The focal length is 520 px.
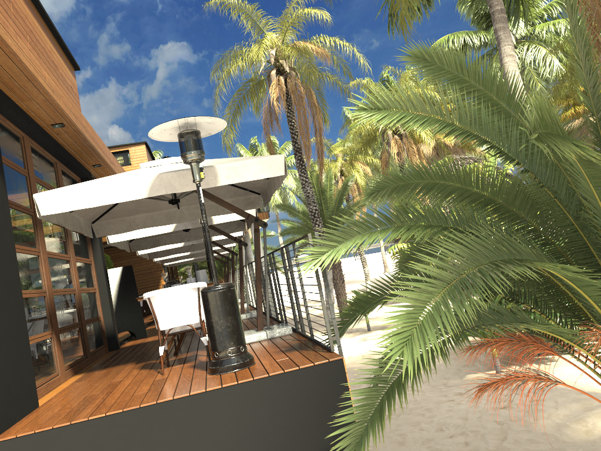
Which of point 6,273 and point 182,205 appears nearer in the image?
point 6,273

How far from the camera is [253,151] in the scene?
52586mm

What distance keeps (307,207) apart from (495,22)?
33.7 feet

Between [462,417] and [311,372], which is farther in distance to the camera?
[462,417]

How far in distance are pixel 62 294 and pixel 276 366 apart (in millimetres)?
3503

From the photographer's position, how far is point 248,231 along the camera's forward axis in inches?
1076

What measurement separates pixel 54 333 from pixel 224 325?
2.51 metres

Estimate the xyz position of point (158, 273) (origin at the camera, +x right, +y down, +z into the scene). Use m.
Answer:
(-5.83, 2.40, 21.40)

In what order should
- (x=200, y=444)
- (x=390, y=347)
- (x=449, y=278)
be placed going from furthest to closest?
(x=200, y=444)
(x=449, y=278)
(x=390, y=347)

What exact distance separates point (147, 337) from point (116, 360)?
284 centimetres

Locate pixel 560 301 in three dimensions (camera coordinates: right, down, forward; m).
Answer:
(2.27, 0.75, 4.55)

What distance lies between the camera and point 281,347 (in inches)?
201

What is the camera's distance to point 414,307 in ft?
9.13

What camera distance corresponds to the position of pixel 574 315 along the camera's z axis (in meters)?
4.46

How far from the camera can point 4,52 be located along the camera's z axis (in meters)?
4.39

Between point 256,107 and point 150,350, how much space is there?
685 inches

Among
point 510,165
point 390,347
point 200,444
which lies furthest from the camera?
point 510,165

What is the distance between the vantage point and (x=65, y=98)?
6.07 metres

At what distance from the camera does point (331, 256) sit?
418 centimetres

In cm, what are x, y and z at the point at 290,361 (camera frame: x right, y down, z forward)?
(-8, 119, 424)

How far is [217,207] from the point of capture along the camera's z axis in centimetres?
745

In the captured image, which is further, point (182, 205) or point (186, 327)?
point (182, 205)

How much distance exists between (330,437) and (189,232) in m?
7.31
